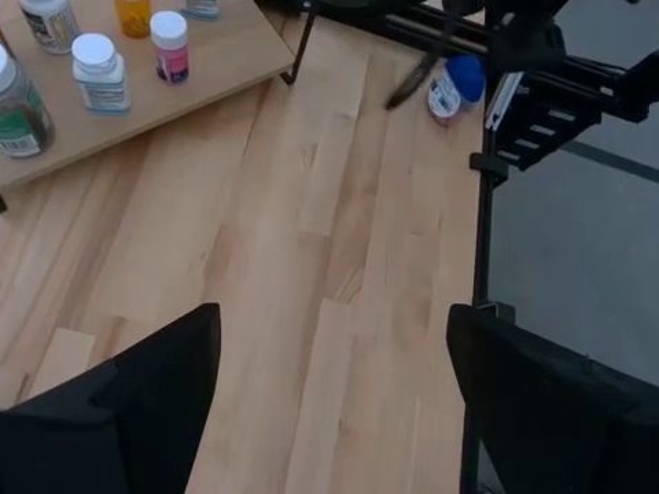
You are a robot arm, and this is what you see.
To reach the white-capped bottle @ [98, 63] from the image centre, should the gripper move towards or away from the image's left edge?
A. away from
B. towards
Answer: B
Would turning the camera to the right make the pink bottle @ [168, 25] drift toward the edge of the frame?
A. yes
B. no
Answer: A
